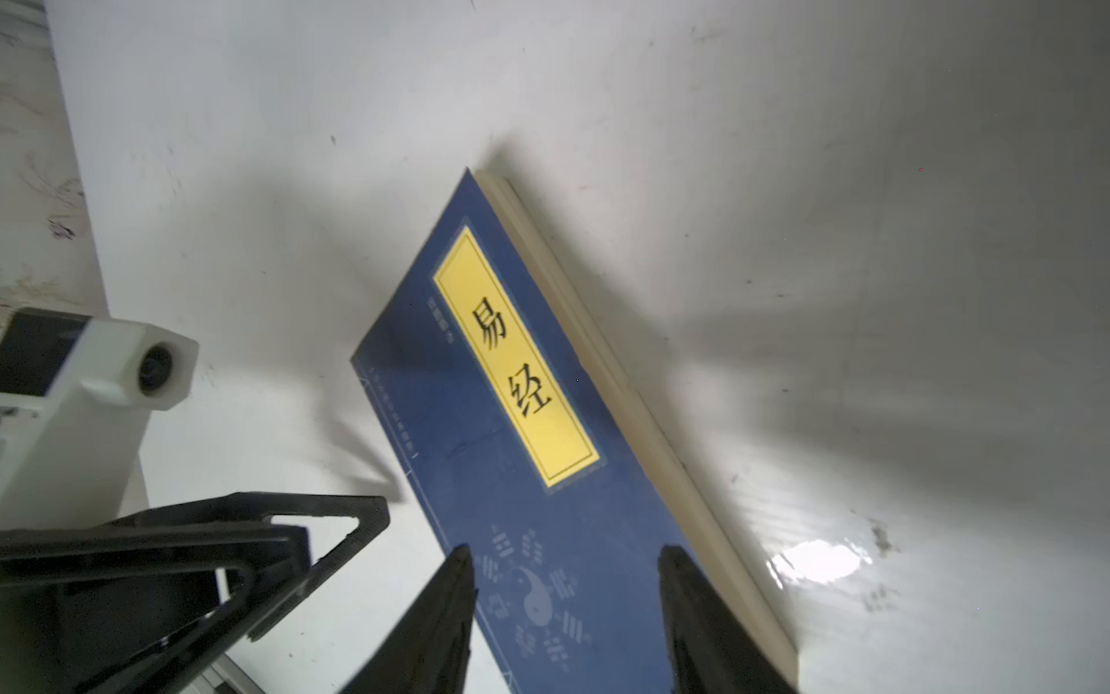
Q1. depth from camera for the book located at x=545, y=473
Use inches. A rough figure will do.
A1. About 6 inches

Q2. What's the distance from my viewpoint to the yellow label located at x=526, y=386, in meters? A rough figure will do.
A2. About 0.14 meters

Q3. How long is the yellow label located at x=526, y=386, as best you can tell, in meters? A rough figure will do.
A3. About 0.09 meters

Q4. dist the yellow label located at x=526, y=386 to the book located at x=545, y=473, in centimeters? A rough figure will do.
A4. About 3 centimeters

